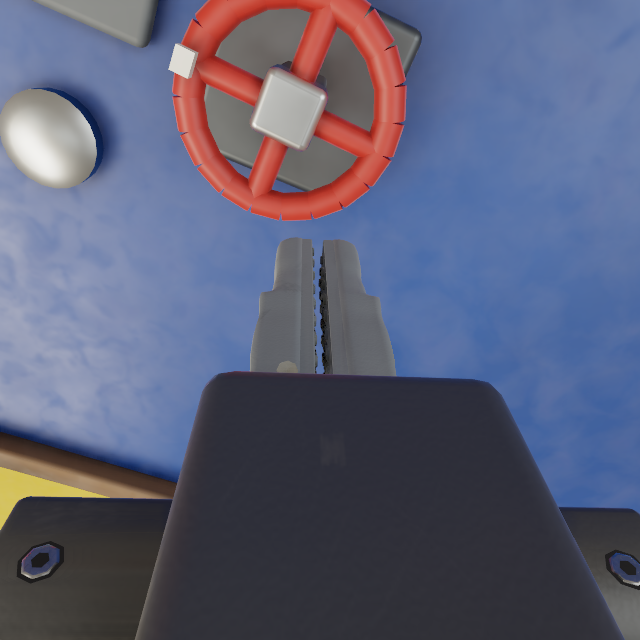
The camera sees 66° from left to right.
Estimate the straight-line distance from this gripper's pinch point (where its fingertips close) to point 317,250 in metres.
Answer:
0.23

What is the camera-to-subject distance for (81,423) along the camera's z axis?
1.594 ft

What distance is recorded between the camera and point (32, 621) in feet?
0.16

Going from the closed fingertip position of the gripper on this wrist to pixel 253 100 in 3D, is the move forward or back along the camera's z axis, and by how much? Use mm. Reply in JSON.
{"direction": "forward", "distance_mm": 46}

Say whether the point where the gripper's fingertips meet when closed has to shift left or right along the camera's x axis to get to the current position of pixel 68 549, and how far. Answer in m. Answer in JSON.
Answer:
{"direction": "left", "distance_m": 0.027}

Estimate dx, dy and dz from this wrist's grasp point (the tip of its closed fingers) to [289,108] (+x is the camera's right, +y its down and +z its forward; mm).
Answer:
(-12, -70, 42)

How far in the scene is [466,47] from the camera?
1.049 ft

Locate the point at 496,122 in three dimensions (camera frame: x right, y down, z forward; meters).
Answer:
(0.122, -0.137, 0.342)

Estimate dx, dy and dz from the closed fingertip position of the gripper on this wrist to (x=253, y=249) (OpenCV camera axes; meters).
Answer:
(-0.052, -0.036, 0.224)

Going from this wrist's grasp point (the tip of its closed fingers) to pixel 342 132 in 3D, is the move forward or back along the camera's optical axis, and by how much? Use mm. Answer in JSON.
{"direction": "forward", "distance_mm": 51}

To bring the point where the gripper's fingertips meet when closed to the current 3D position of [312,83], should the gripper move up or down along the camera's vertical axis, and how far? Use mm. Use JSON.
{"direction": "up", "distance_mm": 80}

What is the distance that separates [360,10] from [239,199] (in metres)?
0.09

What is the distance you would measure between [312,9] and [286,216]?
0.09 meters

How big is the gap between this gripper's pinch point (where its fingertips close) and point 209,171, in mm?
92

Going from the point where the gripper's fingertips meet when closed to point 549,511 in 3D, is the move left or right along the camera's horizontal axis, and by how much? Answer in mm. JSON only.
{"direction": "right", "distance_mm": 19}

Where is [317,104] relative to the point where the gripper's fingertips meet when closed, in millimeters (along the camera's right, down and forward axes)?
(0, -71, 41)

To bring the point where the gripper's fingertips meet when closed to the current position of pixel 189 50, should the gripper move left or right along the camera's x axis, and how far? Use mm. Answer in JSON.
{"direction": "left", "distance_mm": 51}

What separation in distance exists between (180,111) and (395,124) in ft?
0.31

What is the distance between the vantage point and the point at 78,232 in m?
0.39

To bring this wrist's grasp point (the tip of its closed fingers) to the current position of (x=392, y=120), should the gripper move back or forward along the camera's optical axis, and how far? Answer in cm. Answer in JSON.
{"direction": "forward", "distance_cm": 4.7}
